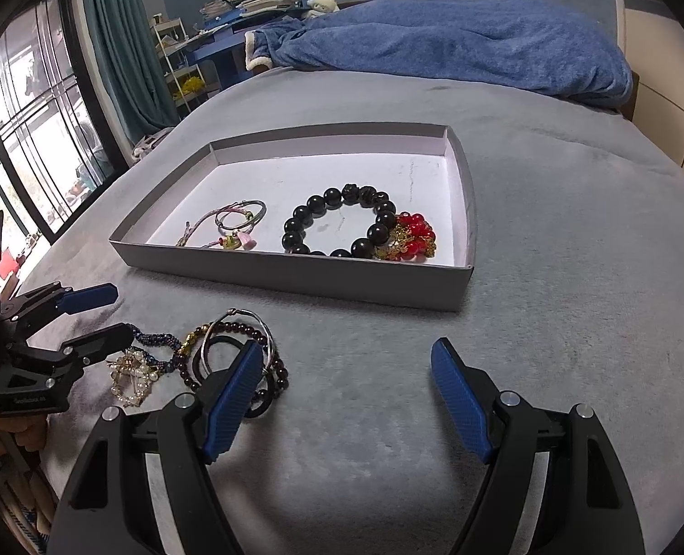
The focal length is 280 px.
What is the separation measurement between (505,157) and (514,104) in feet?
1.027

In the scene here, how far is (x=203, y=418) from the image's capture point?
67 mm

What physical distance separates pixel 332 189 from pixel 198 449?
0.648ft

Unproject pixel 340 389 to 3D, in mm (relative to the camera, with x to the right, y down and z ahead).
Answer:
(-1, 54, 128)

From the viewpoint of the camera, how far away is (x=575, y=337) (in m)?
0.118

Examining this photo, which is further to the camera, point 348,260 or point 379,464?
point 348,260

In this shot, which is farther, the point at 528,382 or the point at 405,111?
the point at 405,111

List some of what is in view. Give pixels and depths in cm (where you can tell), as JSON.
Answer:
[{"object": "window", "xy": [33, 126]}, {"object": "black bead bracelet", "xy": [343, 218]}, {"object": "blue blanket", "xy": [462, 39]}, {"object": "grey shallow box", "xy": [302, 274], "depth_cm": 15.0}]

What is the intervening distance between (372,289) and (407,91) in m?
0.523

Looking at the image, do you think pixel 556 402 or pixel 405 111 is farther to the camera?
pixel 405 111

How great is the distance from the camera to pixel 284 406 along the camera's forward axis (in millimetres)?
125

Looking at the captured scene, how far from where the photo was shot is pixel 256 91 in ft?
2.146

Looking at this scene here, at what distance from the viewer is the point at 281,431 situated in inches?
4.58

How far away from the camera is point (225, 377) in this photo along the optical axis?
0.283 feet

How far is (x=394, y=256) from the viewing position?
6.50 inches

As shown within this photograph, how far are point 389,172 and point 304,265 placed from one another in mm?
150

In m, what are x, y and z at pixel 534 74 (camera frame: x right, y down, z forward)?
(0.563, -0.592, 0.503)

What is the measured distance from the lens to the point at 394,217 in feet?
0.588
